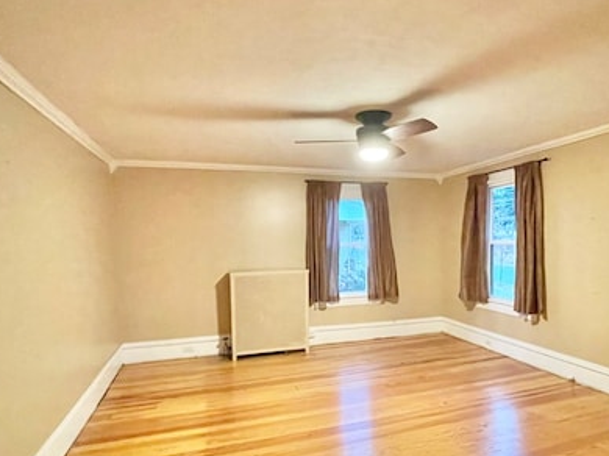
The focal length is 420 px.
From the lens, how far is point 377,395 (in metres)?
3.41

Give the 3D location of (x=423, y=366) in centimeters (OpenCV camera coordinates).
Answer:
(127, 146, 416)

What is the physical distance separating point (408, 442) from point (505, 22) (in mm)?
2414

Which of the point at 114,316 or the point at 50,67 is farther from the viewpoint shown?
the point at 114,316

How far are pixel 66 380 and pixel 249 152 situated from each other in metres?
2.46

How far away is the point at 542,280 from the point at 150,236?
4.18m

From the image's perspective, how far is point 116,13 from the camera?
5.78ft

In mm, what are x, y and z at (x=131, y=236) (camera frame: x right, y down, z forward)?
(-1835, 117, 4786)

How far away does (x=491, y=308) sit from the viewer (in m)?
4.69

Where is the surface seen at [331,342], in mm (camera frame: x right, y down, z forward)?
(372, 1477, 5214)

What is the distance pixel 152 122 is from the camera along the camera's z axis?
10.7ft

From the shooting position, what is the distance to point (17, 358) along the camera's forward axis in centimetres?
219

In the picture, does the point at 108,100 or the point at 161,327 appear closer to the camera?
the point at 108,100

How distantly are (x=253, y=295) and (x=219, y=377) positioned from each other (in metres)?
1.00

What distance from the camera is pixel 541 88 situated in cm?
242

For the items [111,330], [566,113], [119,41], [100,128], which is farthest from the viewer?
[111,330]

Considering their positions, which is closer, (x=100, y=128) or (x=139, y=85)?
(x=139, y=85)

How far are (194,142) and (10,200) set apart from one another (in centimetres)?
182

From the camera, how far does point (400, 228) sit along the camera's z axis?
554cm

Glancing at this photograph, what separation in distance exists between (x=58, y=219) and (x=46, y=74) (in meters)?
0.96

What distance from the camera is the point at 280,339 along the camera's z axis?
4.81m

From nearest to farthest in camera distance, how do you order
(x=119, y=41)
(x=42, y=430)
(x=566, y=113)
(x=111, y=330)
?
(x=119, y=41) < (x=42, y=430) < (x=566, y=113) < (x=111, y=330)

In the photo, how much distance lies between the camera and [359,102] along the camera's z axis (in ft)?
8.87
